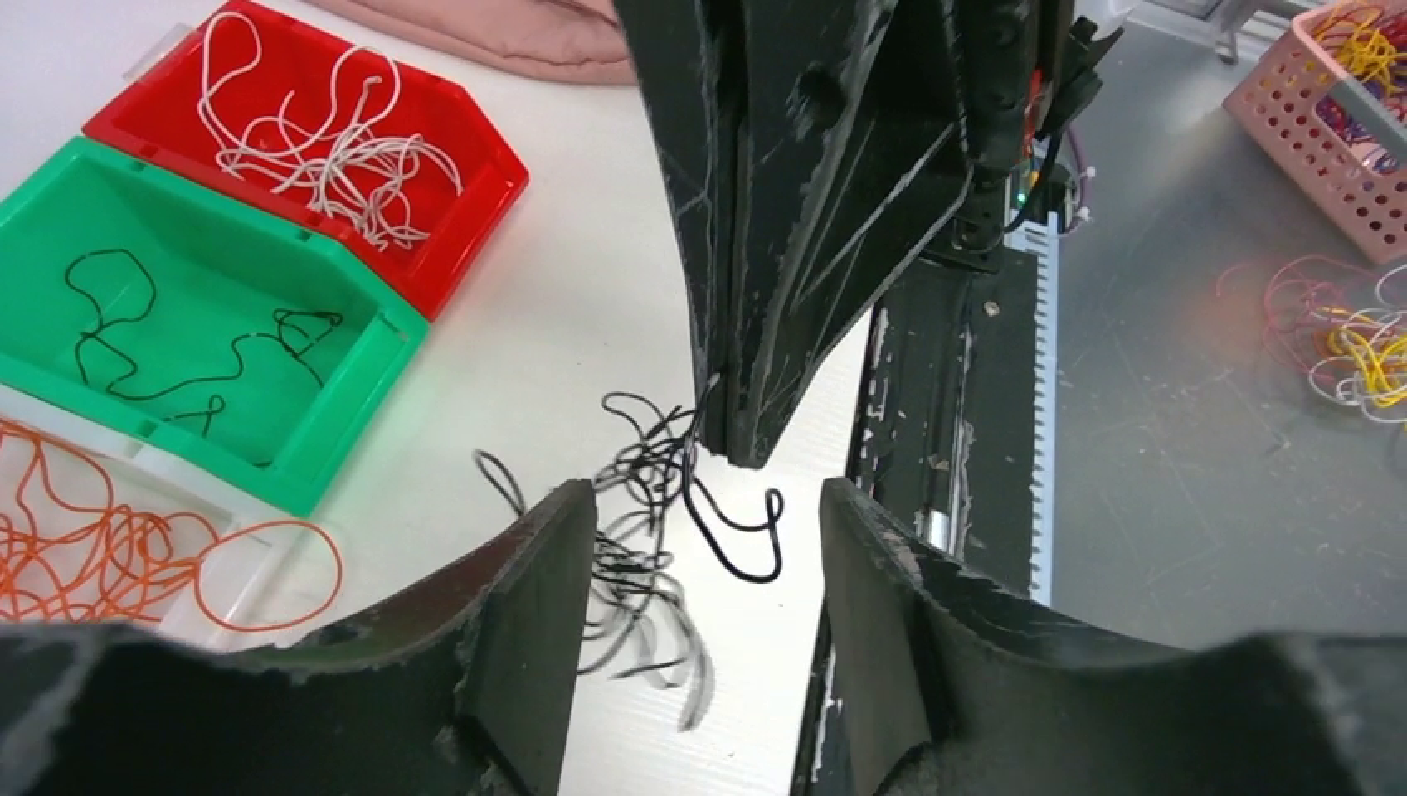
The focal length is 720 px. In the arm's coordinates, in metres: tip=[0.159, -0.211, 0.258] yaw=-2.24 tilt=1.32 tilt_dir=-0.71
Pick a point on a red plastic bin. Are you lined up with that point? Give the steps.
Red plastic bin: at (148, 125)
Spot straight below the gripper: (641, 635)
Error right in the picture ~ -0.267 m
Error up in the picture ~ 0.241 m
Picture right, in the arm's axes = (cos(yaw), sin(yaw)) = (cos(-2.24), sin(-2.24)) = (-0.620, -0.784)
Picture up, in the arm's axes = (-sin(yaw), cos(yaw)) = (0.784, -0.620)
Move = error right * picture right + error up * picture up = -0.267 * (-0.620, -0.784) + 0.241 * (0.784, -0.620) = (0.354, 0.060) m
Goal = tip + move = (0.159, -0.211) + (0.354, 0.060) = (0.513, -0.151) m
Distance to move = sqrt(0.354**2 + 0.060**2) = 0.359 m
Lined up (within 0.02 m)? 0.359 >= 0.02, so no
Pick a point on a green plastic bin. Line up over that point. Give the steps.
Green plastic bin: at (203, 327)
Spot straight below the gripper: (641, 635)
Error right in the picture ~ -0.250 m
Error up in the picture ~ 0.160 m
Picture right, in the arm's axes = (cos(yaw), sin(yaw)) = (cos(-2.24), sin(-2.24)) = (-0.620, -0.784)
Picture up, in the arm's axes = (-sin(yaw), cos(yaw)) = (0.784, -0.620)
Move = error right * picture right + error up * picture up = -0.250 * (-0.620, -0.784) + 0.160 * (0.784, -0.620) = (0.280, 0.097) m
Goal = tip + move = (0.159, -0.211) + (0.280, 0.097) = (0.439, -0.114) m
Distance to move = sqrt(0.280**2 + 0.097**2) = 0.296 m
Lined up to begin with (within 0.02 m)? 0.296 >= 0.02, so no
